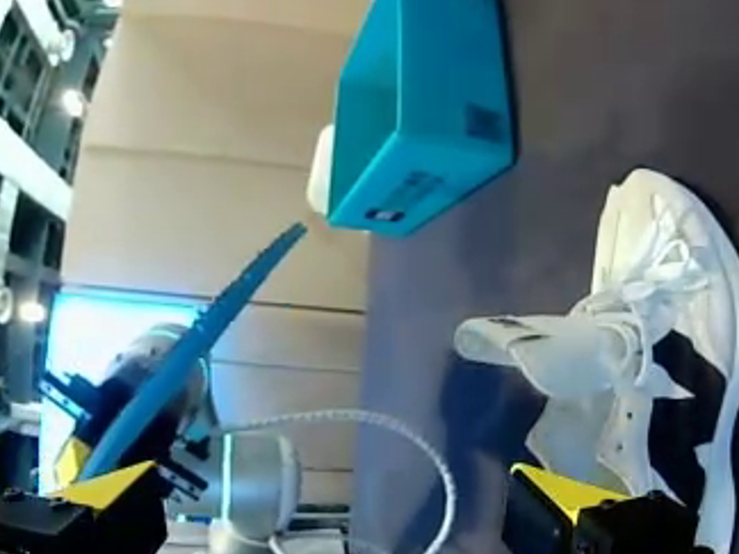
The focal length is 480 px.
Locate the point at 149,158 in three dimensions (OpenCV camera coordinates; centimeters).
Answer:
(-98.8, -55.0, 197.5)

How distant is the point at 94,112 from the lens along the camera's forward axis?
191.8cm

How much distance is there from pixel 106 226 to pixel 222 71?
3.053ft

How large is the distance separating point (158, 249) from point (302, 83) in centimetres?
106.6

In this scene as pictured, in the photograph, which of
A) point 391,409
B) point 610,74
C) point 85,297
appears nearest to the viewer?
point 610,74

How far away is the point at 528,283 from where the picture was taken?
47.3cm

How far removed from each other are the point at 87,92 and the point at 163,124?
403.7 cm

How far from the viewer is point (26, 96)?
4.521 meters

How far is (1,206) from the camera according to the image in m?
4.352

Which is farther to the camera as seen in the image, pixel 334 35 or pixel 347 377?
pixel 334 35

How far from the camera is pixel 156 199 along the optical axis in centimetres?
197.0

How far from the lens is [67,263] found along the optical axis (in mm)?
1826

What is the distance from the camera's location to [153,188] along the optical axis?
1.970 metres

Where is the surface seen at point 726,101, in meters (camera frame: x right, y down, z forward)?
(0.242, -0.120, 0.242)

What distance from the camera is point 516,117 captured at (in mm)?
517

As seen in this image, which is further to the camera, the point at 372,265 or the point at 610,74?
the point at 372,265

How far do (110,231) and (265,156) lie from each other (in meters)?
0.787

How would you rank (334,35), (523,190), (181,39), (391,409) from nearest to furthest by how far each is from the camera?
(523,190) < (391,409) < (181,39) < (334,35)

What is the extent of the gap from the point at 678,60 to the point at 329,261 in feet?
6.377

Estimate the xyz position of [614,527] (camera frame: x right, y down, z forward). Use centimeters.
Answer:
(4.2, 4.1, 6.5)

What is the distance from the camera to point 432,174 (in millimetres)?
570

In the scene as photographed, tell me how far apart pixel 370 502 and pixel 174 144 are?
179.7cm

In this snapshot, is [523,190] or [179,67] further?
[179,67]
